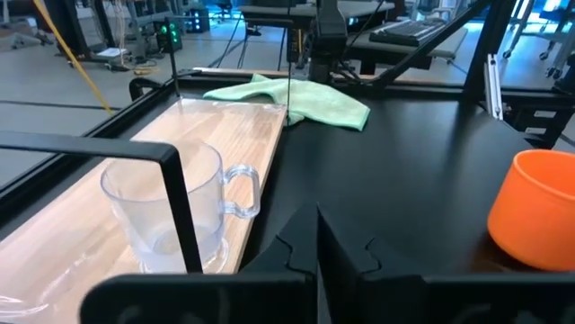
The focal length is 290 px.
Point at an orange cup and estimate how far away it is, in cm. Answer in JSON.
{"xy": [532, 215], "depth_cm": 25.1}
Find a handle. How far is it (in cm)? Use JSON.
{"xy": [240, 169], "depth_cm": 19.3}
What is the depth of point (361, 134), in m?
0.506
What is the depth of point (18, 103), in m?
2.705
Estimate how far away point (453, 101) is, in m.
0.656
